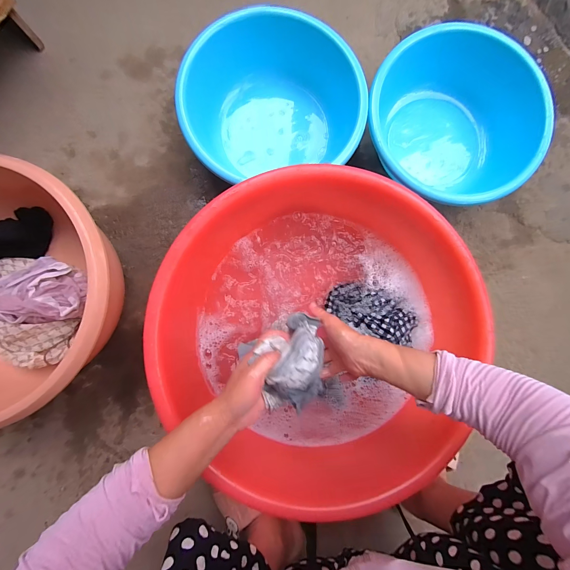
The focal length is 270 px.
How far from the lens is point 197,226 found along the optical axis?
1.326ft

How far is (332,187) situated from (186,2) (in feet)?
1.91

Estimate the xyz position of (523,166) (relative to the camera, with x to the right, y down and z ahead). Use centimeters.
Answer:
(46.1, -22.9, 51.1)

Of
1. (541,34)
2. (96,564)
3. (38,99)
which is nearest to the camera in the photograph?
(96,564)

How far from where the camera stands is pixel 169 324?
0.42m

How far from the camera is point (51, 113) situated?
58.1cm

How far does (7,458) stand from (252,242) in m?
0.68

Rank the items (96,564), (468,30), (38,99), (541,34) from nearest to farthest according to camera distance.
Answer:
1. (96,564)
2. (468,30)
3. (38,99)
4. (541,34)

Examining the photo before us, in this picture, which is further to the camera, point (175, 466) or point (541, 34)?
point (541, 34)

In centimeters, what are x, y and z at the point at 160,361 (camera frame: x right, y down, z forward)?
(-18.7, 11.4, 39.8)

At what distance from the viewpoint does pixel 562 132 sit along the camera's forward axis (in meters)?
0.62

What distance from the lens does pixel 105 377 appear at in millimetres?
560

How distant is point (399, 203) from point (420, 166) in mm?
244

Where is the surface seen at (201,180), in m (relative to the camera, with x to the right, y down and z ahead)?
(-0.182, -0.226, 0.574)

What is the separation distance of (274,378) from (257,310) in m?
0.20

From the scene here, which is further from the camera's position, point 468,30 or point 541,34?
point 541,34

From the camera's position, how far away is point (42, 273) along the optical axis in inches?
19.92

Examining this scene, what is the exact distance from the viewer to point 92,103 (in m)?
0.58

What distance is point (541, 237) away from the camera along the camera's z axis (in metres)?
0.61

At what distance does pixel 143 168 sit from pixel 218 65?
0.26 meters

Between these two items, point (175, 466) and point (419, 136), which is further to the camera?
point (419, 136)

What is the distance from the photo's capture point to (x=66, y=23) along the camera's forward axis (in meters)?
0.58

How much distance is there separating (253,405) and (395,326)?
1.016 feet
